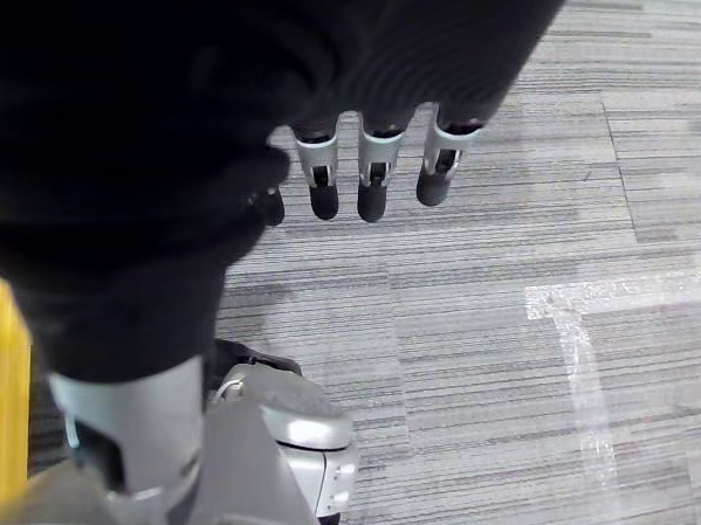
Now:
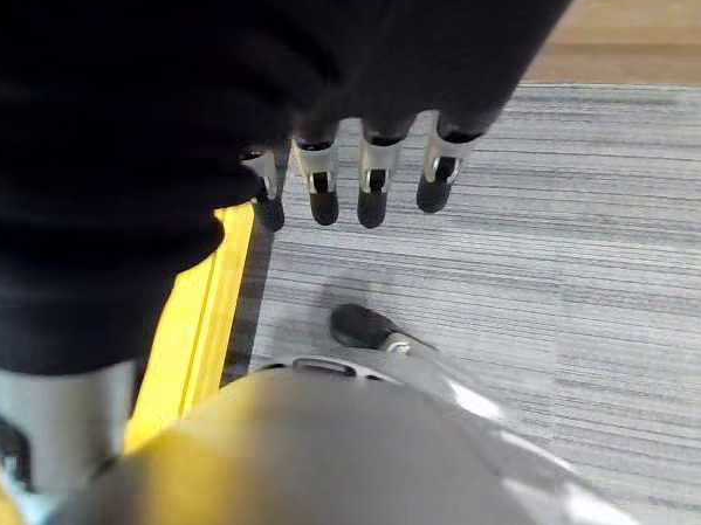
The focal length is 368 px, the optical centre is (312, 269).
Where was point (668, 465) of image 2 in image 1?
[497, 408]
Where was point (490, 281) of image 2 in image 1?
[331, 284]
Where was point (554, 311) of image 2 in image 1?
[387, 300]
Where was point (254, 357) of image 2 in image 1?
hidden
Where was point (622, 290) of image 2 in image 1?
[433, 270]
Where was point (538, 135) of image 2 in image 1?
[345, 144]
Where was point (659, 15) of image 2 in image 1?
hidden
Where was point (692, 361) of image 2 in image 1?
[494, 318]
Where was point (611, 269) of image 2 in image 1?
[423, 254]
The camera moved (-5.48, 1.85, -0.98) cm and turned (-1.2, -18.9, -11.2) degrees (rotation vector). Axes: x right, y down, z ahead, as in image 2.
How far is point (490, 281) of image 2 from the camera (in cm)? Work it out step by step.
In image 1: (331, 284)
Lens distortion: small
Without the rotation = (331, 284) rotated by (1.2, 18.9, 11.2) degrees = (456, 293)
Parallax in x = 456 - 490 = -34 px
Pixels from centre = 456 - 312 = 144 px
Depth = (focal length * move right - pixels from centre * move ahead) / parallax = (368 * (-5.48) - 144 * (-0.98)) / (-34) = (-2016.64 - (-141.12)) / (-34) = -1875.52 / (-34) = 55.2 cm
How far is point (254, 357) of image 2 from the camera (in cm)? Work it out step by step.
In image 1: hidden, so can't triangulate
Estimated depth ≈ 61.8 cm
